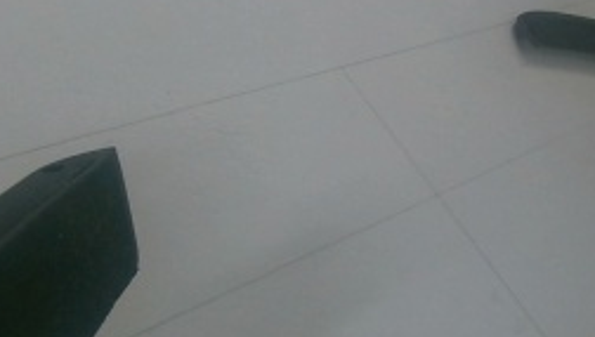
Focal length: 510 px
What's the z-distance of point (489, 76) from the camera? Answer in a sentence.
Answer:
From the viewpoint of this photo, point (489, 76) is 31.3cm away.
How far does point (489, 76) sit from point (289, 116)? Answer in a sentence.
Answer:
The segment joining point (289, 116) and point (489, 76) has a length of 13.6cm.
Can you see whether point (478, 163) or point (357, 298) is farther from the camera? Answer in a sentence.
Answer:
Of point (478, 163) and point (357, 298), the one with the larger depth is point (478, 163).
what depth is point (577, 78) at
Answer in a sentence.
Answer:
The distance from the camera to point (577, 78) is 32.9cm.
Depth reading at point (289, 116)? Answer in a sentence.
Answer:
The distance between the camera and point (289, 116) comes out to 26.4cm.
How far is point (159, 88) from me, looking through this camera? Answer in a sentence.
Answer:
The range from the camera to point (159, 88) is 25.9cm.
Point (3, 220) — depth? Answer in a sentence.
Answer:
The z-distance from the camera to point (3, 220) is 6.8cm.
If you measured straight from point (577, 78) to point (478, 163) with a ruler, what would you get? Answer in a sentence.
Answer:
Going straight from point (577, 78) to point (478, 163) covers 12.2cm.
